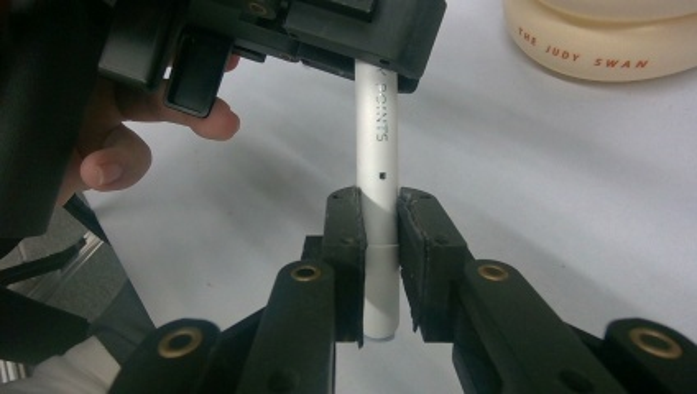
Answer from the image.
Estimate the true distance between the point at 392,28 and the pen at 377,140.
Straight line: 1.0 inches.
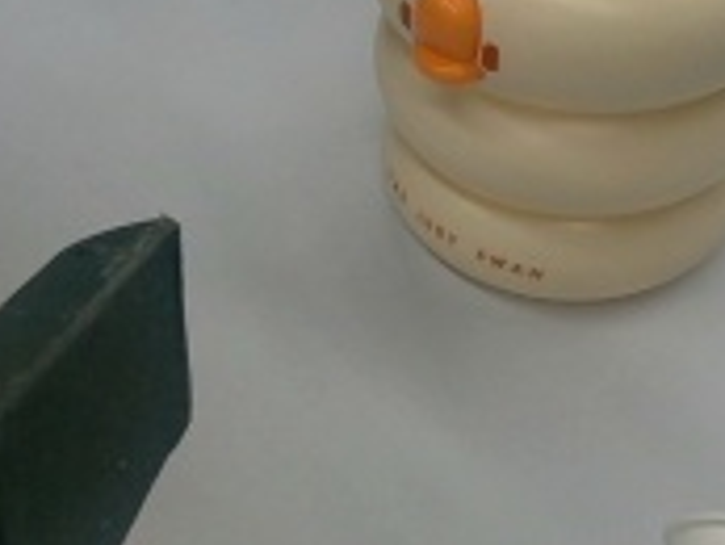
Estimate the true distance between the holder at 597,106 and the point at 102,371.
Straight line: 5.1 inches.
